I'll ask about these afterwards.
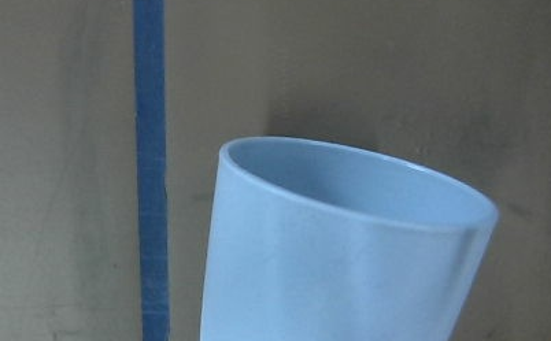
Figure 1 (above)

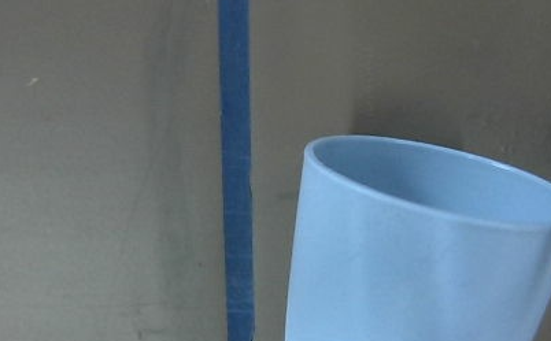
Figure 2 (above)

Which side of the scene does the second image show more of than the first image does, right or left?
left
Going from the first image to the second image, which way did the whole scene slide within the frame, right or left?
right
